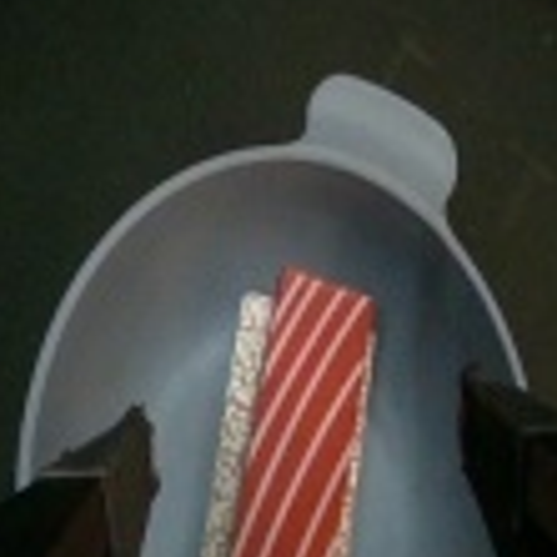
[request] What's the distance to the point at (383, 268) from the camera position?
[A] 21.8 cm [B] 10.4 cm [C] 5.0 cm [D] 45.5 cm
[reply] A
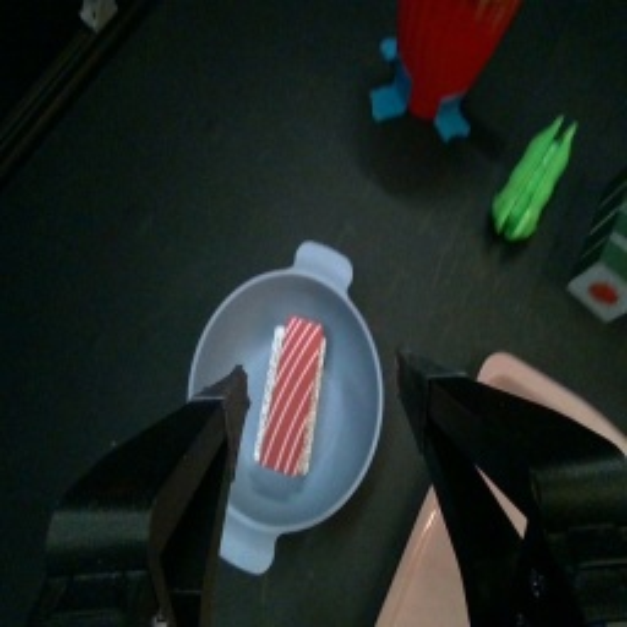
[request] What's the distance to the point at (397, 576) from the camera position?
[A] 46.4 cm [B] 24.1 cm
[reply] B
